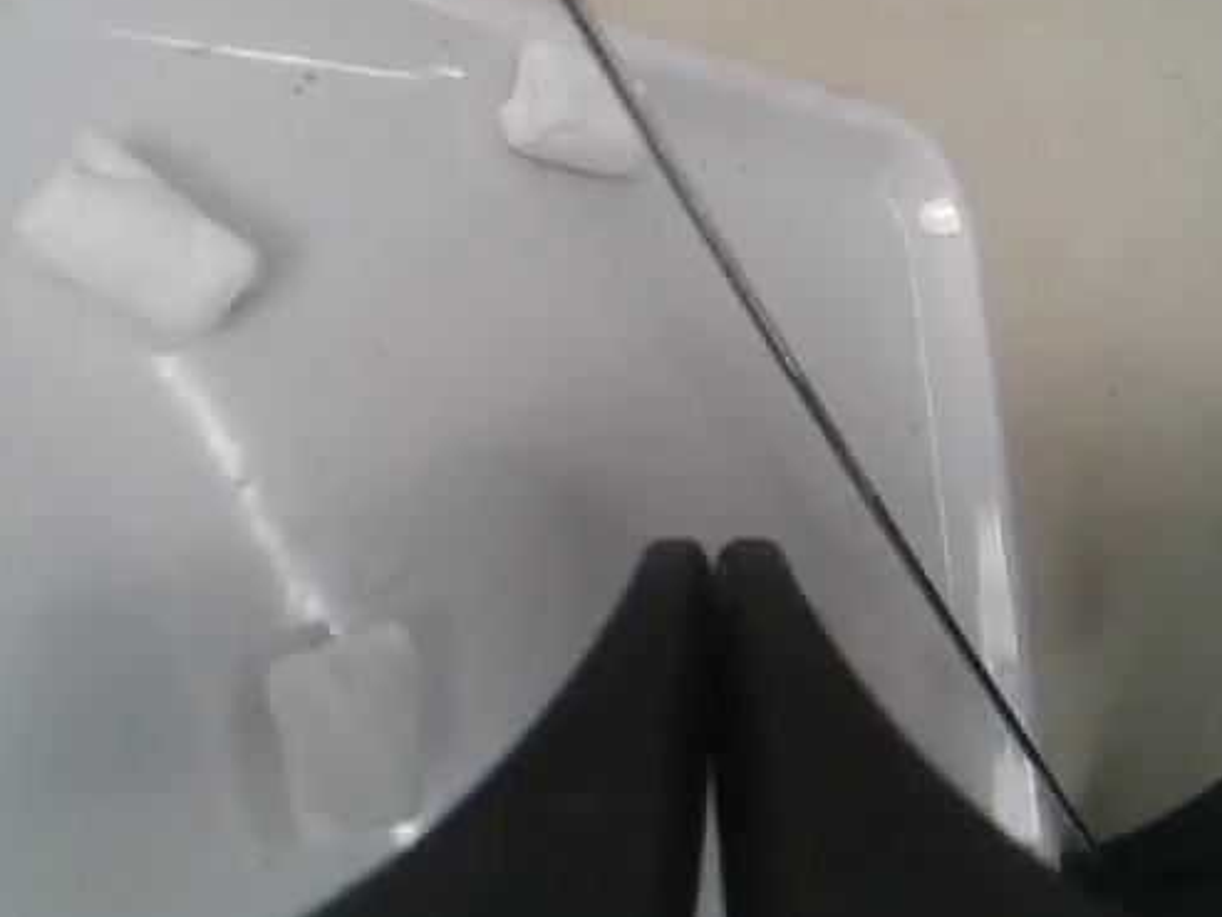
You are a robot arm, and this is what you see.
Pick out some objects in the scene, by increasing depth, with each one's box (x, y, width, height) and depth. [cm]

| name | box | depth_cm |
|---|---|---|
| white marshmallow | [15, 136, 245, 204] | 16.9 |
| white marshmallow | [265, 622, 159, 223] | 18.0 |
| white marshmallow | [498, 40, 149, 136] | 22.6 |

